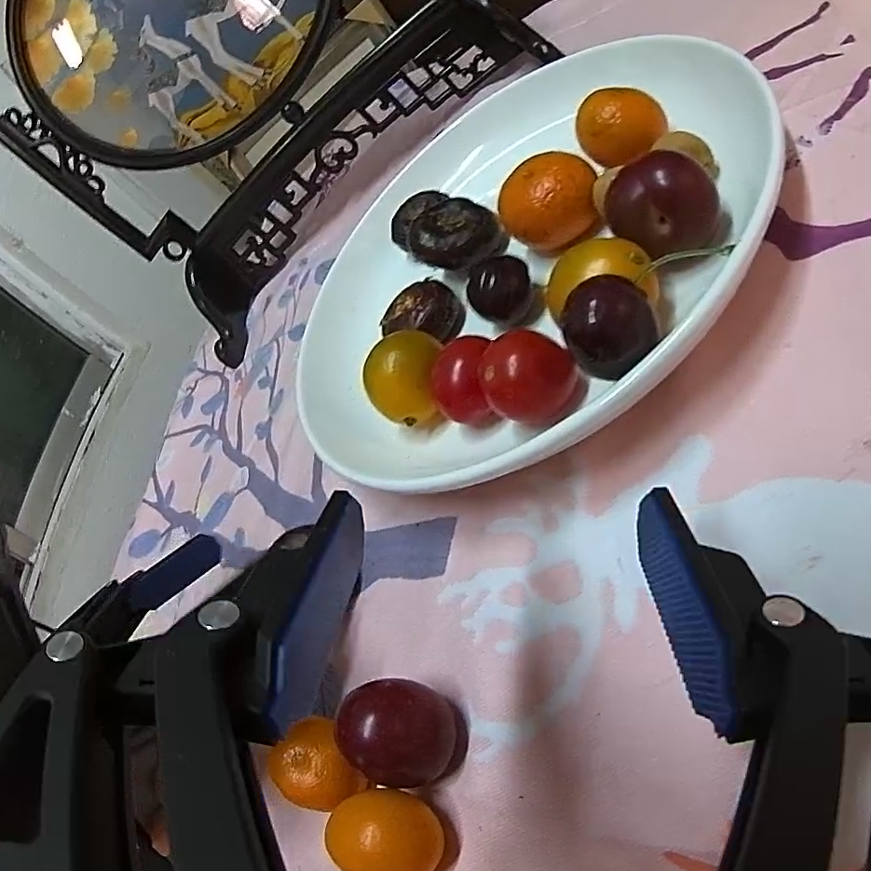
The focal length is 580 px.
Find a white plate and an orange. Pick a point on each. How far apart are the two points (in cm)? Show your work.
White plate: at (711, 94), depth ≈ 21.9 cm
Orange: at (546, 203), depth ≈ 22.7 cm
Offset across the image ≈ 8.9 cm
Depth offset = 22.7 - 21.9 = 0.8 cm
Total distance = sqrt(offset across the image^2 + depth offset^2) = sqrt(8.9^2 + 0.8^2) = 8.9 cm
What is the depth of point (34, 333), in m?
1.048
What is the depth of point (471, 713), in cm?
15.8
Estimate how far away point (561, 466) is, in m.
0.192
